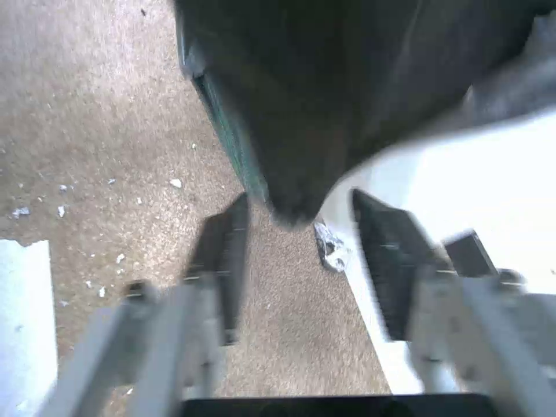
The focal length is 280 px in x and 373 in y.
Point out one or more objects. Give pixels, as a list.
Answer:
- trash bin (463, 191)

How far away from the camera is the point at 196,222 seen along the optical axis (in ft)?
1.160

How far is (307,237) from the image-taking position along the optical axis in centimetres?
40.5

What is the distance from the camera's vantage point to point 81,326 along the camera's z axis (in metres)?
0.268
